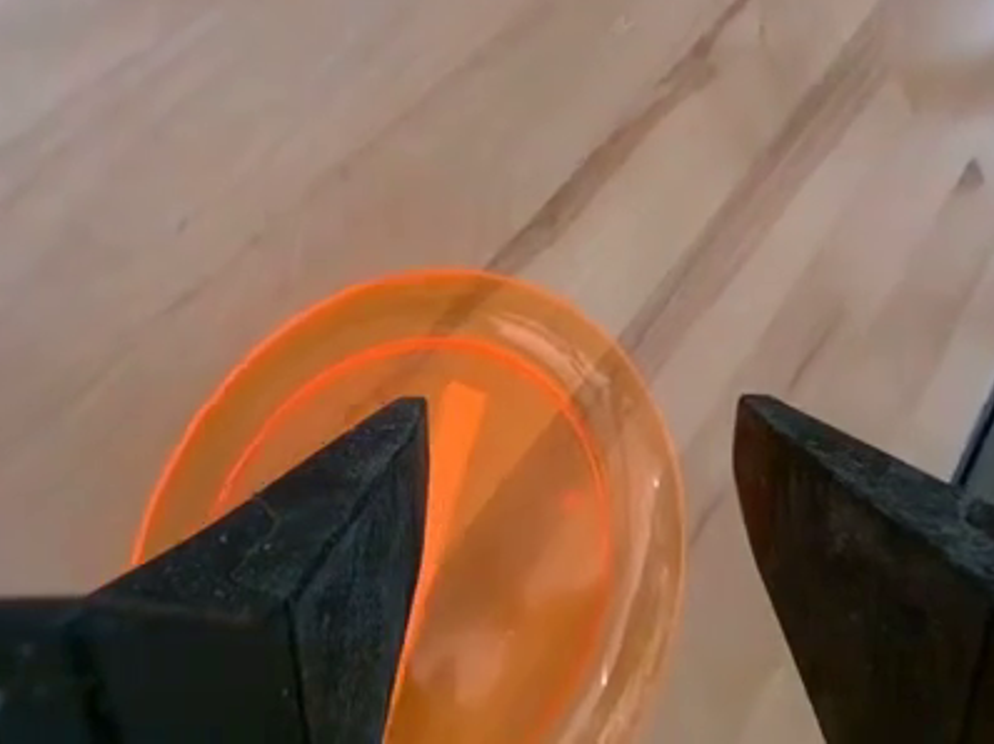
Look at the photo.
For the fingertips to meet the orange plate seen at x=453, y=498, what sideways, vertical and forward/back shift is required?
Left 0.026 meters, then down 0.066 meters, then forward 0.086 meters
